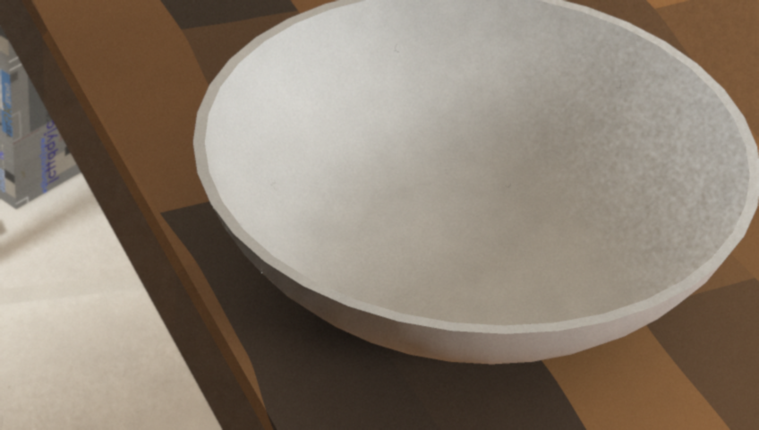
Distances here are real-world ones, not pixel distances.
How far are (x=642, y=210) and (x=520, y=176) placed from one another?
0.126ft

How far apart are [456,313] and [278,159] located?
2.70 inches

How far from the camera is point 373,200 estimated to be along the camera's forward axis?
687 mm

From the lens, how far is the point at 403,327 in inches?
23.52

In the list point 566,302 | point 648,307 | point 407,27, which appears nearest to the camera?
point 648,307

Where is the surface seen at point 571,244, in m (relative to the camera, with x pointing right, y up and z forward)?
(0.052, -0.008, 0.677)

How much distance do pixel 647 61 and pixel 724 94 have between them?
1.12 inches

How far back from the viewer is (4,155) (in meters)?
1.944

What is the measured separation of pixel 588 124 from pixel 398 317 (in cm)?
12.8

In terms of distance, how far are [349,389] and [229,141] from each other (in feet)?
0.254

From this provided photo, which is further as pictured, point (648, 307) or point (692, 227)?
point (692, 227)

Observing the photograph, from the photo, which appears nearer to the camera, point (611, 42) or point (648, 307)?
point (648, 307)

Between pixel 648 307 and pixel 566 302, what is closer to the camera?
pixel 648 307

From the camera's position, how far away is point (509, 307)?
2.149 ft

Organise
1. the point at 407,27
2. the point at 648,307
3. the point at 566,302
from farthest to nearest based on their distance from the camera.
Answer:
the point at 407,27 → the point at 566,302 → the point at 648,307

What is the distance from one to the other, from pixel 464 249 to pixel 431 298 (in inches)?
0.90

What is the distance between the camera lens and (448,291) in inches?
25.94

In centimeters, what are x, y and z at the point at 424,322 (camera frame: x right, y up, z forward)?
(1.1, -2.6, 59.5)

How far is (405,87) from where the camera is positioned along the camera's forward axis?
70.7 centimetres

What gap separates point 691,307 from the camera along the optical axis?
665 millimetres

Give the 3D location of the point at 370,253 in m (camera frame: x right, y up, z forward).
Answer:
(-0.003, -0.010, 0.669)

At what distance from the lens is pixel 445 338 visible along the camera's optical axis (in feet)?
1.961

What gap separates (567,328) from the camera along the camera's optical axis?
1.957ft
